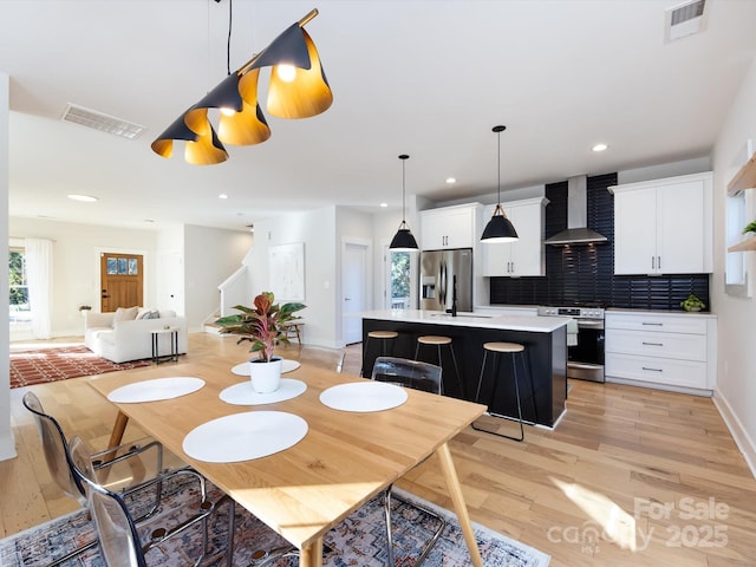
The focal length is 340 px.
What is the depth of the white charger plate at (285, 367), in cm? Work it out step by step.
Edges: (231, 370), (300, 365)
Real size ~ 40.0 cm
Size in pixels = sqrt((300 - 231)**2 + (370 - 365)**2) = 69 px
Distance from the camera = focal length * real size / size in pixels = 340 * 40.0 / 69 = 197.1 cm
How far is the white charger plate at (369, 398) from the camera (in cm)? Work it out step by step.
Edges: (319, 396), (408, 396)
Real size ~ 39.1 cm
Size in pixels = 408 - 319 = 89 px
Distance from the camera = focal length * real size / size in pixels = 340 * 39.1 / 89 = 149.4 cm
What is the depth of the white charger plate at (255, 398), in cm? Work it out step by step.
Edges: (219, 396), (307, 388)
Real size ~ 39.2 cm
Size in pixels = sqrt((307 - 219)**2 + (396 - 388)**2) = 88 px
Distance from the camera = focal length * real size / size in pixels = 340 * 39.2 / 88 = 151.5 cm
